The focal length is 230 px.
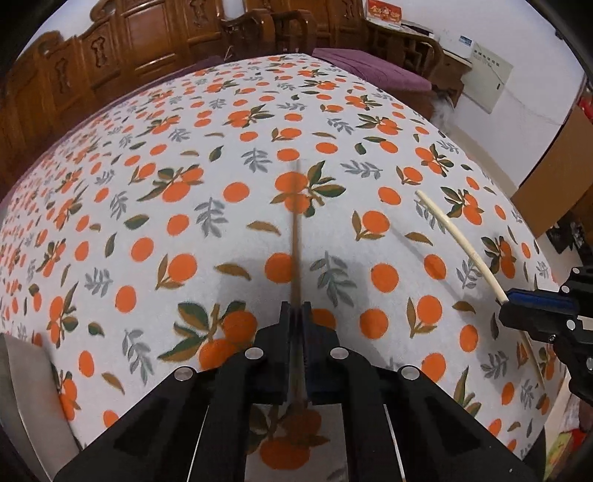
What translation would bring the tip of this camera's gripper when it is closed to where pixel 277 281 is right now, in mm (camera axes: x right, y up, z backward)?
(-11, 17, -9)

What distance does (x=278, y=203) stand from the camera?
168 millimetres

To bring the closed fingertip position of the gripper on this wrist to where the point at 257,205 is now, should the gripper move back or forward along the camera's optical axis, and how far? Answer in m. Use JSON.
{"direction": "forward", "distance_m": 0.035}

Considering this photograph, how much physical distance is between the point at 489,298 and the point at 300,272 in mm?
160

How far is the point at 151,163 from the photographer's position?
7.52 inches

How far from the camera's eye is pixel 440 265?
0.15 meters

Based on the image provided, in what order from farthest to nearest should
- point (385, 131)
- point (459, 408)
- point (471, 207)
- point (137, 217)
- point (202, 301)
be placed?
point (385, 131), point (471, 207), point (137, 217), point (202, 301), point (459, 408)

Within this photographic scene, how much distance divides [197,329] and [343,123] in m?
0.25

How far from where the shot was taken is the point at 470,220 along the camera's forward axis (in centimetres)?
17.3

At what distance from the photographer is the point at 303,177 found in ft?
0.60

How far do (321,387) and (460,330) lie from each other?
12.4 centimetres

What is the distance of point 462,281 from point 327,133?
0.19 metres

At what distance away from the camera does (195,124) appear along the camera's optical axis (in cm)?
22.5

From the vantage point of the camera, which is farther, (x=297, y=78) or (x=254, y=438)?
(x=297, y=78)

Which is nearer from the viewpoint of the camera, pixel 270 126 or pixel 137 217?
pixel 137 217

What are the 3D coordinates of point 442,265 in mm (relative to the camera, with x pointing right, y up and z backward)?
(112, -10, -149)

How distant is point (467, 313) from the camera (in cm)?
13.1

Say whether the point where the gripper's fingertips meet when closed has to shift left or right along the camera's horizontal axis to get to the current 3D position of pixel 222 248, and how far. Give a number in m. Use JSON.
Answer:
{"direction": "left", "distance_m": 0.049}

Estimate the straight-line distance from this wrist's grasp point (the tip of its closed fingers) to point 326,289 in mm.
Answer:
24

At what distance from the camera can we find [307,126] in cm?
22.1

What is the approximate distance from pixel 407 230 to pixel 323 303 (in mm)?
89

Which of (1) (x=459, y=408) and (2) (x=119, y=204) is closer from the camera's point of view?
(1) (x=459, y=408)

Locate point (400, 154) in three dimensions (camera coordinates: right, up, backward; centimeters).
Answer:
(11.1, 10.3, -20.8)

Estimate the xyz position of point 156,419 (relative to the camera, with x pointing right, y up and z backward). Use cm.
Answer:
(-4.2, -5.0, -4.4)

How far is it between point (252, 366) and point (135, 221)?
0.530 ft

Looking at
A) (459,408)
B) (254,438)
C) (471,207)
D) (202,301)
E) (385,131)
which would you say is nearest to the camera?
(459,408)

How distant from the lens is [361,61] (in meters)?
0.67
